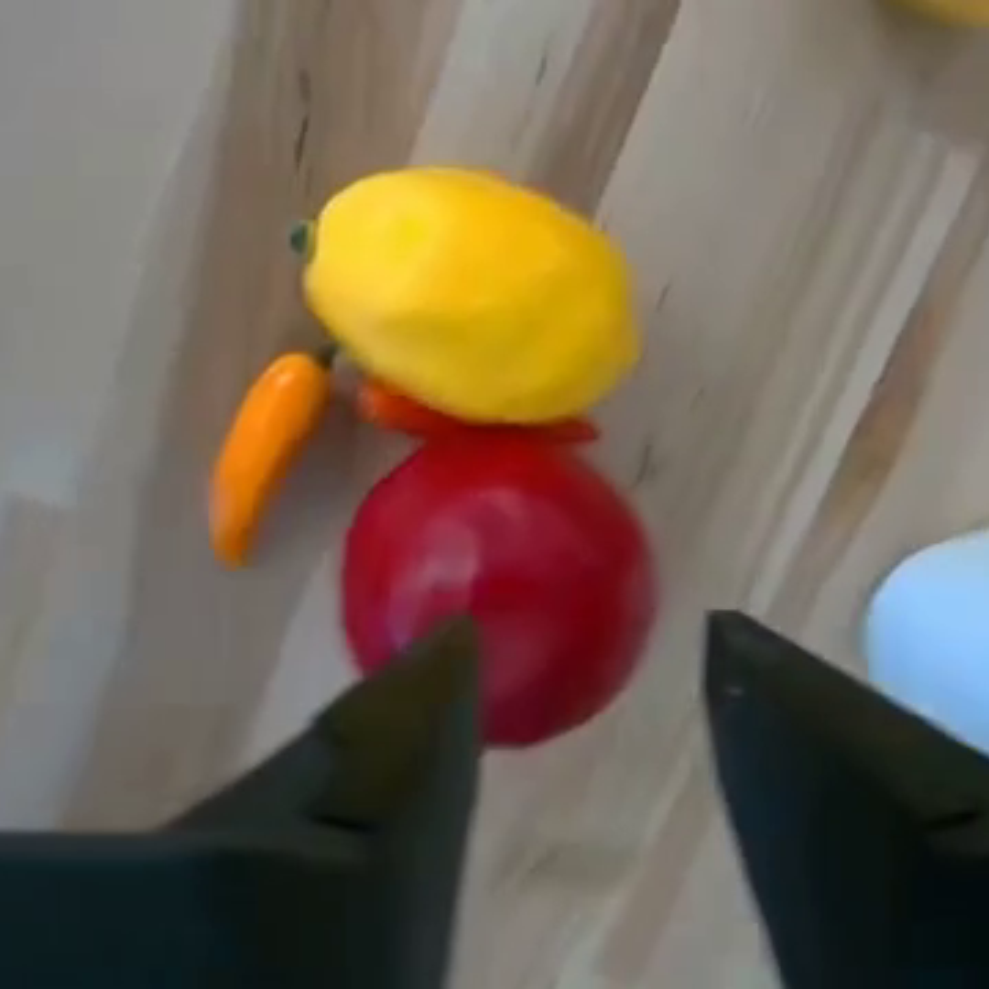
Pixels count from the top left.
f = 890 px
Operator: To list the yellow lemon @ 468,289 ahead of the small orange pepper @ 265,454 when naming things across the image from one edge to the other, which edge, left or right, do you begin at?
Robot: right
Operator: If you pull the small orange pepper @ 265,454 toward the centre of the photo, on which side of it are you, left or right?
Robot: right
